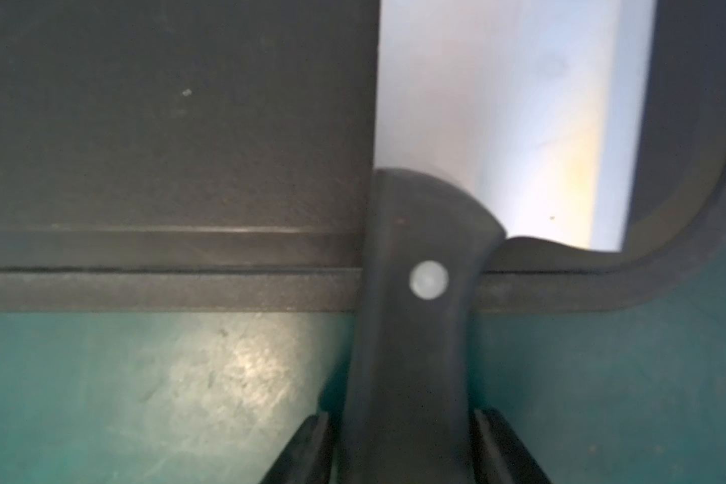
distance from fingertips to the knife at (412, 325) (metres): 0.041
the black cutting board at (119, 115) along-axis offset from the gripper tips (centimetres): 2.7
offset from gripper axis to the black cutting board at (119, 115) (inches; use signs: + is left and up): +2.8, +3.1
